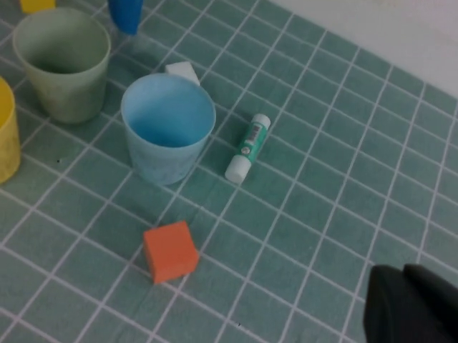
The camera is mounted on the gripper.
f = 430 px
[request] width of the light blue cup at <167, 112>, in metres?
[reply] About 0.074 metres across.
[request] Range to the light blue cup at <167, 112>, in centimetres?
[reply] Looks like 40.0 centimetres.
